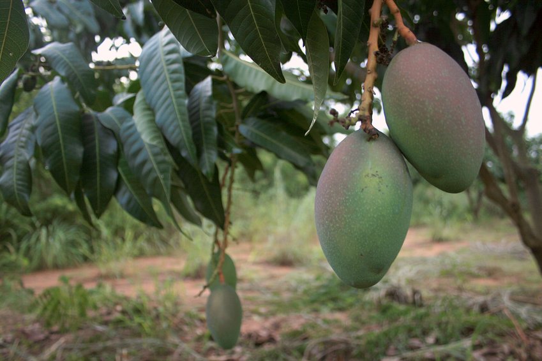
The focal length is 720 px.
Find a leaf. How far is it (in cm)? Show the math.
Position in the image: (167, 90)
Opposite edges: (154, 36), (191, 163)
Apparent size = sqrt((191 - 154)^2 + (163 - 36)^2) = 132 px
Real size ≈ 16.1 cm
Distance = focal length * real size / apparent size = 720 * 16.1 / 132 = 87.8 cm
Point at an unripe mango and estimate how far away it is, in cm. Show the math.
Position in the image: (363, 207)
Opposite edges: (357, 286), (367, 136)
Apparent size = sqrt((367 - 357)^2 + (286 - 136)^2) = 150 px
Real size ≈ 11.8 cm
Distance = focal length * real size / apparent size = 720 * 11.8 / 150 = 56.6 cm
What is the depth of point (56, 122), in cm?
88.2
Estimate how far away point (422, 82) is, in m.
0.568
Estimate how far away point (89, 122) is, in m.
0.938
